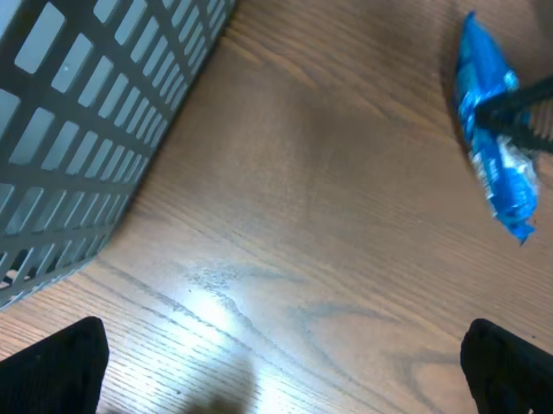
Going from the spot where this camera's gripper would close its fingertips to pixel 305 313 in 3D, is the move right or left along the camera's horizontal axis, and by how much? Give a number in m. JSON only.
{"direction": "right", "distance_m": 0.028}

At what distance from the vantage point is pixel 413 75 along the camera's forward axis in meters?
0.376

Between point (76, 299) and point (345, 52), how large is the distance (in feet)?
1.174

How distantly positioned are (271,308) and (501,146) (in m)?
0.247

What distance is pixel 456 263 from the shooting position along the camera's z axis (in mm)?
368

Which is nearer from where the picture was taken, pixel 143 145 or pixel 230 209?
pixel 143 145

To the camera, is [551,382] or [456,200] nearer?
[551,382]

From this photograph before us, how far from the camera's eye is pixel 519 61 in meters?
0.380

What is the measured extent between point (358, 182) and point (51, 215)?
0.863ft

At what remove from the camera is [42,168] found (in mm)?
181

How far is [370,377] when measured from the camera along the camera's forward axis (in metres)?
0.360

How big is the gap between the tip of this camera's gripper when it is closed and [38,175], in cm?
15.2

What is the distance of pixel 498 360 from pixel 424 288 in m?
0.307

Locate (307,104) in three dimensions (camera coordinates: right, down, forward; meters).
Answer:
(0.031, -0.103, 0.372)

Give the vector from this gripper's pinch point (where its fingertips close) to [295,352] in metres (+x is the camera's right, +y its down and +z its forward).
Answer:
(0.018, 0.107, 0.265)

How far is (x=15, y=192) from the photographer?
170mm

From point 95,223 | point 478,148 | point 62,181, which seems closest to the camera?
point 62,181

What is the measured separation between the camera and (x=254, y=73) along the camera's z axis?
0.372 metres

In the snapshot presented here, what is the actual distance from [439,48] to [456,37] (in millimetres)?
23

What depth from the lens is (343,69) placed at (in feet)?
1.230

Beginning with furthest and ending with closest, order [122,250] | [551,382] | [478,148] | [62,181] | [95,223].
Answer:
[122,250] > [478,148] > [95,223] > [62,181] > [551,382]

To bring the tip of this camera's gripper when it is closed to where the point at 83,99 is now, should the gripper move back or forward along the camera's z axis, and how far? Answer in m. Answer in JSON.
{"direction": "forward", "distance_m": 0.089}

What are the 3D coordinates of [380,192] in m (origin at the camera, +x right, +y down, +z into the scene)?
(0.104, -0.014, 0.370)

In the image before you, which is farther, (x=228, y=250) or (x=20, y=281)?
(x=228, y=250)

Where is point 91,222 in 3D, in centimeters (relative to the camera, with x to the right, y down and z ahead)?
(-14.1, 1.2, 28.6)

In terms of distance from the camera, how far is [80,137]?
0.659 ft

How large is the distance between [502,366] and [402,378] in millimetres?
323
